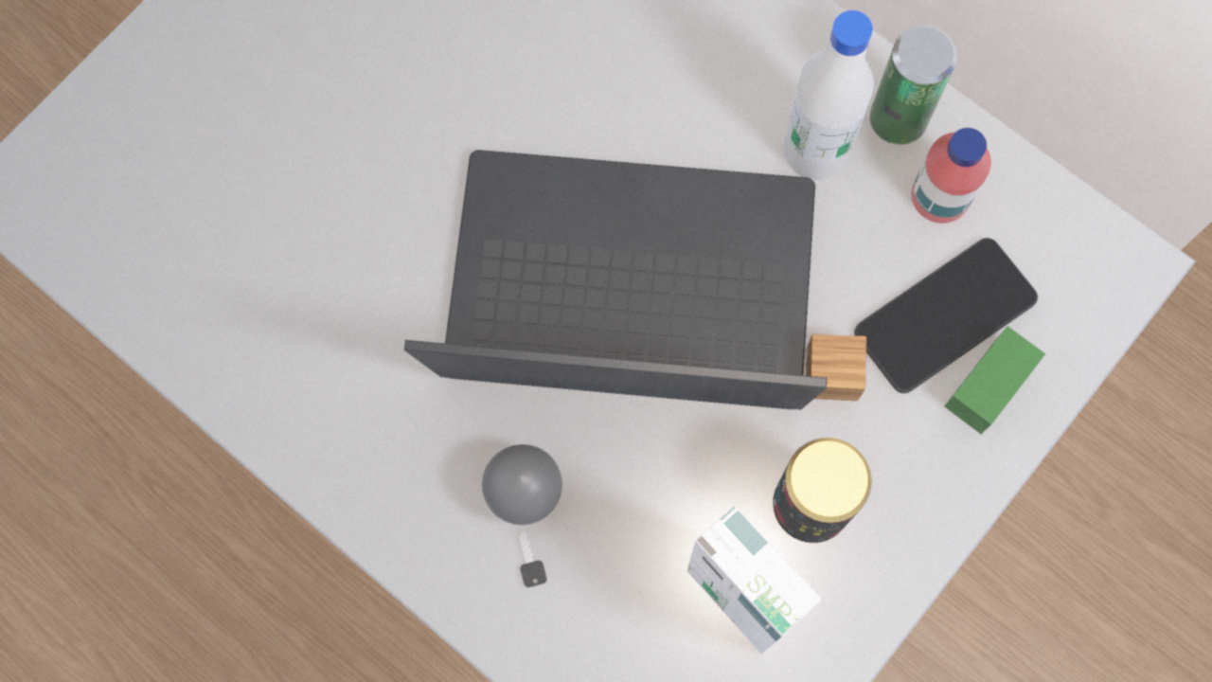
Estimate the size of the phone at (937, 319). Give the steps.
Physical size ≈ 15.4 cm
Edges: (875, 363), (1016, 266)
Size in the image = √((1016 − 875)² + (363 − 266)²) = 171 px
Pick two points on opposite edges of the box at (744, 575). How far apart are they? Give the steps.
Physical size ≈ 9.1 cm
Edges: (704, 531), (792, 627)
Size in the image = √((792 − 704)² + (627 − 531)²) = 130 px
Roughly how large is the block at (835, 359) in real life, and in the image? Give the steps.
Physical size ≈ 5.3 cm
Edges: (834, 399), (836, 335)
Size in the image = √((836 − 834)² + (399 − 335)²) = 64 px
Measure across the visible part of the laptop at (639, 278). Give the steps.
Physical size ≈ 30.9 cm
Edges: (455, 262), (808, 294)
Size in the image = √((808 − 455)² + (294 − 262)²) = 354 px
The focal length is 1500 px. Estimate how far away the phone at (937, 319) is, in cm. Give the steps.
Depth = focal length × physical size / size in the image = 1500 × 15.4 / 171 = 135.1 cm
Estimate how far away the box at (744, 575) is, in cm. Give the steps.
Depth = focal length × physical size / size in the image = 1500 × 9.1 / 130 = 105.0 cm
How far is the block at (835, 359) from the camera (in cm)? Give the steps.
Depth = focal length × physical size / size in the image = 1500 × 5.3 / 64 = 124.2 cm
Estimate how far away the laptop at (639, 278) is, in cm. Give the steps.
Depth = focal length × physical size / size in the image = 1500 × 30.9 / 354 = 130.9 cm
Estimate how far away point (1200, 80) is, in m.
1.422
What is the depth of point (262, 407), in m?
1.295
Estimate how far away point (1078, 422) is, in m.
2.033
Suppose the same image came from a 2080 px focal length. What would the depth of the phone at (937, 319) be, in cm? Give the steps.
Depth = focal length × physical size / size in the image = 2080 × 15.4 / 171 = 187.3 cm
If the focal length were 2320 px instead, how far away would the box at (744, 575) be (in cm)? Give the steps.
Depth = focal length × physical size / size in the image = 2320 × 9.1 / 130 = 162.4 cm
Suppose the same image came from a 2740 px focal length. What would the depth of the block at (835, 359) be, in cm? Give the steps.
Depth = focal length × physical size / size in the image = 2740 × 5.3 / 64 = 226.9 cm
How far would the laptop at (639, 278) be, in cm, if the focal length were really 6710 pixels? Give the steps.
Depth = focal length × physical size / size in the image = 6710 × 30.9 / 354 = 585.7 cm
